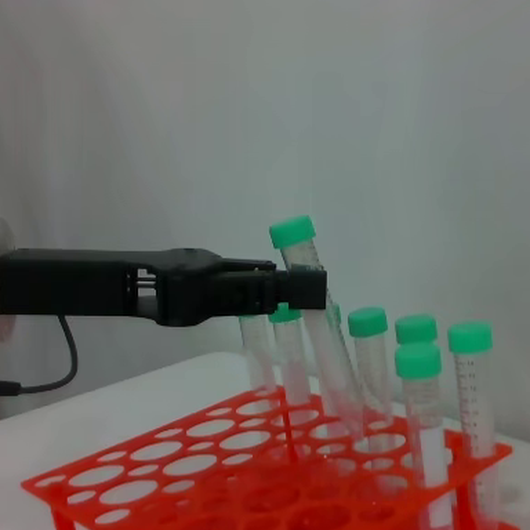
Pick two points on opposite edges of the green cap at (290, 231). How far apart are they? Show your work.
Actual size ≈ 1.9 cm
Endpoints: (272, 238), (312, 225)
Size in pixels = √((312 - 272)² + (238 - 225)²) = 42 px
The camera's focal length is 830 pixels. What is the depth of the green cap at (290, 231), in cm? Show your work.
Depth = focal length · actual size / size in pixels = 830 · 1.9 / 42 = 37.5 cm
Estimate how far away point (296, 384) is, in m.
0.510
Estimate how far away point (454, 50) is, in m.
0.521
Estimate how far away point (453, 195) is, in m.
0.554
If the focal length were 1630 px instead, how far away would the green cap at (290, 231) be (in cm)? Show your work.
Depth = focal length · actual size / size in pixels = 1630 · 1.9 / 42 = 73.7 cm
